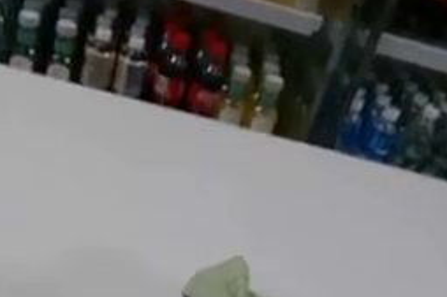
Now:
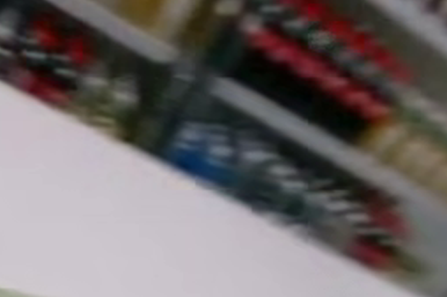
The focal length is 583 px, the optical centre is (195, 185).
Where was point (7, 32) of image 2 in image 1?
[143, 43]
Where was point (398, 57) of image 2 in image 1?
out of view
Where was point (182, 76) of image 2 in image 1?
[336, 43]
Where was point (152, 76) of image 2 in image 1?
[299, 52]
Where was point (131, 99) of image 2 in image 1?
[283, 80]
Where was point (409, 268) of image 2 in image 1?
out of view
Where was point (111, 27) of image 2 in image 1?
[248, 9]
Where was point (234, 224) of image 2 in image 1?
out of view
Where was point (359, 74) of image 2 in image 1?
out of view
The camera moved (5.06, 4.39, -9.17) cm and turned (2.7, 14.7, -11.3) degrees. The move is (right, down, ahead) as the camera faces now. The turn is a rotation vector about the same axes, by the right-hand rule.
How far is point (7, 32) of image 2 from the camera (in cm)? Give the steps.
In image 1: (143, 43)
Lens distortion: small
Without the rotation = (143, 43) rotated by (-2.7, -14.7, 11.3) degrees = (16, 42)
Disparity in y = 42 - 32 = 10 px
Pixels from centre = 42 - 185 = -143 px
Depth = (focal length · move down - pixels from centre · move ahead) / disparity = (583 · 4.39 - (-143) · (-9.17)) / 10 = (2559.37 - 1311.31) / 10 = 1248.06 / 10 = 124.8 cm
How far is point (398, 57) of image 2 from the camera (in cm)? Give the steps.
In image 1: out of view, so can't triangulate
Estimated depth ≈ 171.7 cm
